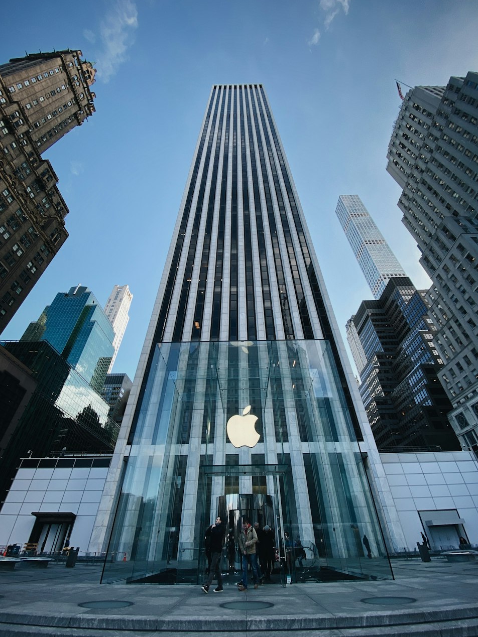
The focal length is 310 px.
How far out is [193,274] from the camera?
142 ft

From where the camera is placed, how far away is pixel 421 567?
48.8 ft

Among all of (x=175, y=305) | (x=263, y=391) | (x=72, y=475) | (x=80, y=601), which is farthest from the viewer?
(x=175, y=305)

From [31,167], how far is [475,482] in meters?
101

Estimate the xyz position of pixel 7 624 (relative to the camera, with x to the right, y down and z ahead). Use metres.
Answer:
(-4.02, 5.33, 5.42)

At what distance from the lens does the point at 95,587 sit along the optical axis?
1039cm

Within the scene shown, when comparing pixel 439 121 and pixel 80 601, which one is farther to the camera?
pixel 439 121

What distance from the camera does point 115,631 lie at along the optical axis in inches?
204

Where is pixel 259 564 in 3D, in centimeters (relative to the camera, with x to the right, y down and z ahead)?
(82, 961, 1207)

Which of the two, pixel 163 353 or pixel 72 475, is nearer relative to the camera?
pixel 163 353

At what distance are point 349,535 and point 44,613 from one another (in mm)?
10514

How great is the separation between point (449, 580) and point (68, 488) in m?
31.9

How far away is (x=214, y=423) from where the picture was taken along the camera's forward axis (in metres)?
14.0

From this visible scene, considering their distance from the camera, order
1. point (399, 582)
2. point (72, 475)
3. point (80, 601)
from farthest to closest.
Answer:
1. point (72, 475)
2. point (399, 582)
3. point (80, 601)

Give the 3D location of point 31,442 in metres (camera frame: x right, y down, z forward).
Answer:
(-43.75, 26.34, 66.09)

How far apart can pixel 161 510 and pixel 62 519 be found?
2338 centimetres

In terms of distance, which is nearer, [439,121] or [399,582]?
[399,582]

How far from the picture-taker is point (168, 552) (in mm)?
12462

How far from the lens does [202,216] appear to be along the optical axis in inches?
2068

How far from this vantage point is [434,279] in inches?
2843

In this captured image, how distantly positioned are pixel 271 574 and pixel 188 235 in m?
44.4

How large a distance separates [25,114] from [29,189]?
1749cm

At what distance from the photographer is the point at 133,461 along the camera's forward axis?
532 inches
